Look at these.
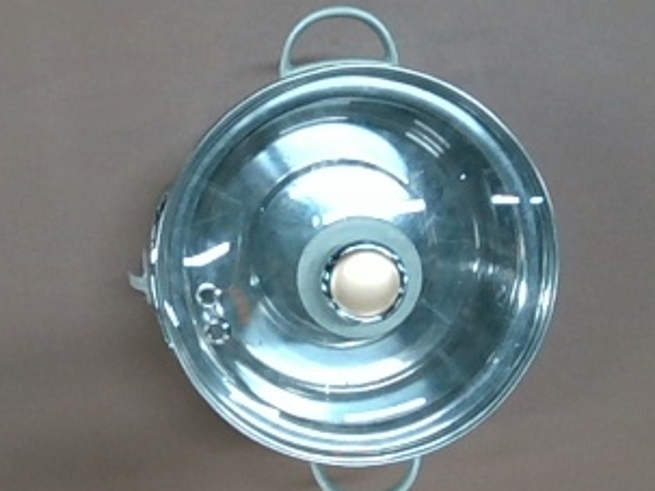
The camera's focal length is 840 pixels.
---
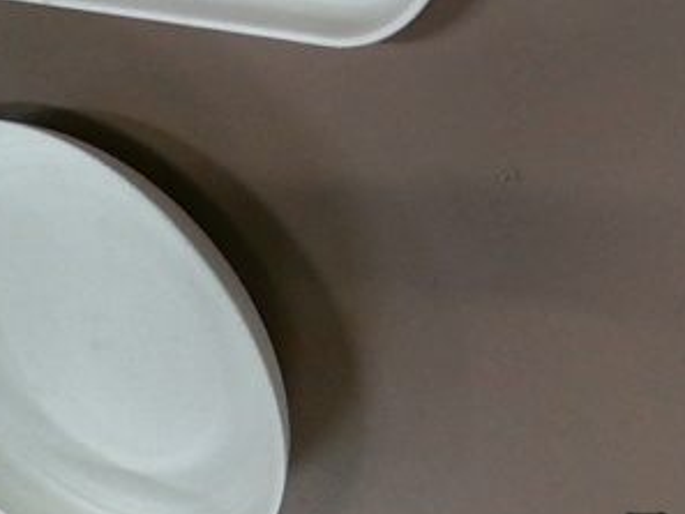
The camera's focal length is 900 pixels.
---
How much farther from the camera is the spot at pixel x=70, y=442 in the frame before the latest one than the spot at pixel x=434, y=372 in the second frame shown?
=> 0.337 m
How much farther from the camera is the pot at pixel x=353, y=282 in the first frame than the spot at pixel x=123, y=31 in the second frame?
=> 0.142 m
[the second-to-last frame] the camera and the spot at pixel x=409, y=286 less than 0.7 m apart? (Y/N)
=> Y
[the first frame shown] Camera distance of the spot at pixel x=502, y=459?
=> 0.647 m
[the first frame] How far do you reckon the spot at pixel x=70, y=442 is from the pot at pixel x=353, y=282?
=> 0.320 m
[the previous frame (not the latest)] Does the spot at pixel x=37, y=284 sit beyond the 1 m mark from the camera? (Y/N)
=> N
